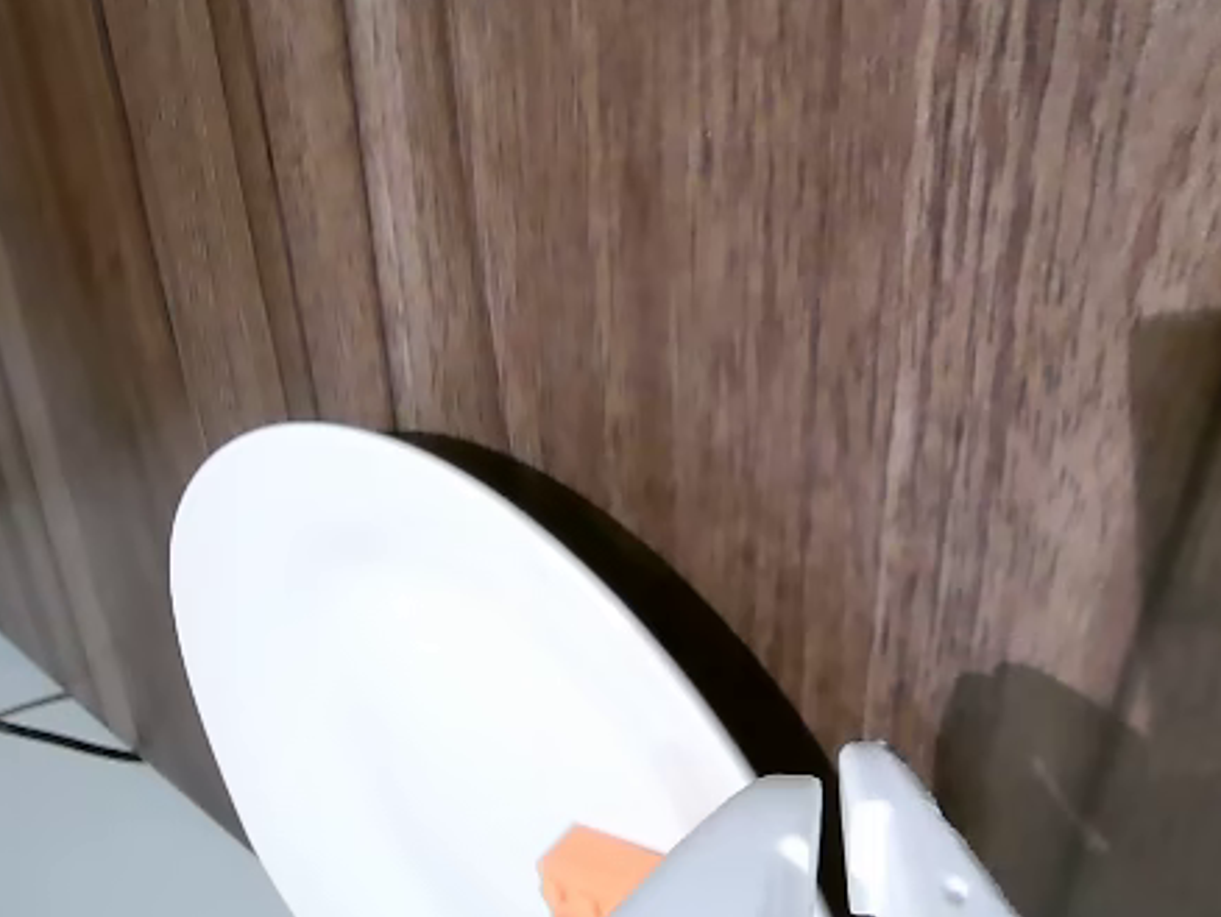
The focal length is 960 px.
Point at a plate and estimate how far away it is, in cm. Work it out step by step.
Pixel: (430, 698)
Edges: (184, 495), (539, 854)
Size in the image = √((539 − 184)² + (854 − 495)²) = 505 px
Actual size ≈ 9.8 cm
Distance = focal length × actual size ÷ size in the image = 960 × 9.8 ÷ 505 = 18.6 cm
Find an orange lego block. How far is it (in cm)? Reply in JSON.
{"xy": [592, 868], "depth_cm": 17.1}
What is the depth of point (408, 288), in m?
0.156
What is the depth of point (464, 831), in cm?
20.0
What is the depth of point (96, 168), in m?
0.205
